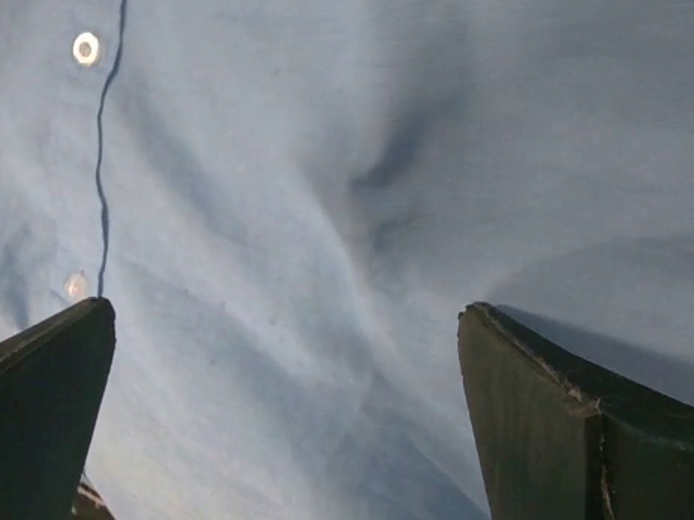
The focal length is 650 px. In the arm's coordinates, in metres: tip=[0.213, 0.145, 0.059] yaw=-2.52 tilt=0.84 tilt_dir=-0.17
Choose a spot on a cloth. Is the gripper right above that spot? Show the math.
Cloth: pixel (302, 110)
Spot straight below the gripper: (371, 268)
Gap right in the picture: about -0.022 m
Gap up in the picture: about 0.041 m
Picture right, in the arm's axes = (cos(yaw), sin(yaw)) = (cos(-2.52), sin(-2.52)) = (-0.813, -0.582)
Picture up, in the arm's axes = (-sin(yaw), cos(yaw)) = (0.582, -0.813)
Move = gap right * picture right + gap up * picture up = -0.022 * (-0.813, -0.582) + 0.041 * (0.582, -0.813) = (0.042, -0.021) m
New position = tip + move = (0.213, 0.145) + (0.042, -0.021) = (0.255, 0.124) m
Distance to move = sqrt(0.042^2 + (-0.021)^2) = 0.047 m
Lined up (within 0.02 m)? 0.047 >= 0.02, so no
